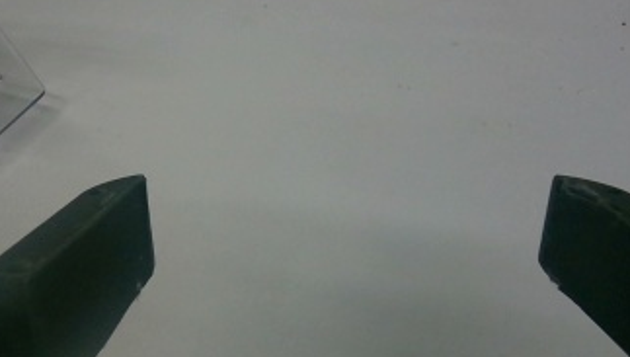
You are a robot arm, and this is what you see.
the depth at pixel (4, 164) in cm? Answer in JSON. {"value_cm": 23.8}
distance camera pixel (256, 248)
Give it in cm. Answer in JSON. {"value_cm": 19.2}
Can you tell how far pixel (379, 110) is from the camera in cm? Answer in JSON. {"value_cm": 23.5}
Of the two, pixel (139, 43) and pixel (379, 170), which is closest to the camera? Answer in JSON. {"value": "pixel (379, 170)"}
